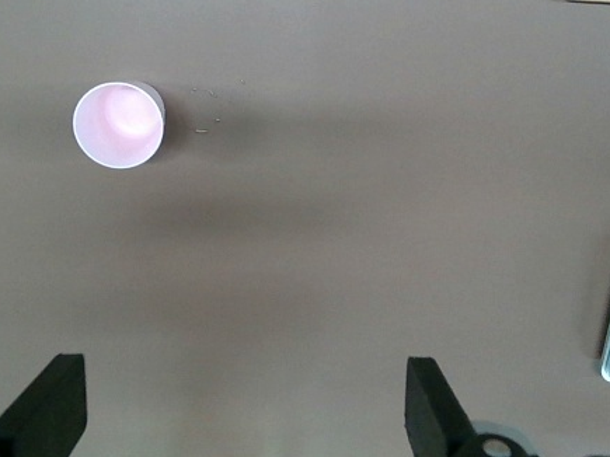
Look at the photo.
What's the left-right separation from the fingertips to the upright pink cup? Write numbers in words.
Left fifteen centimetres.
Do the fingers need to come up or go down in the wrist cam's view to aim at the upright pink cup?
Up.
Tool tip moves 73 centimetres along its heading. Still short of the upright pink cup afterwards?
No.
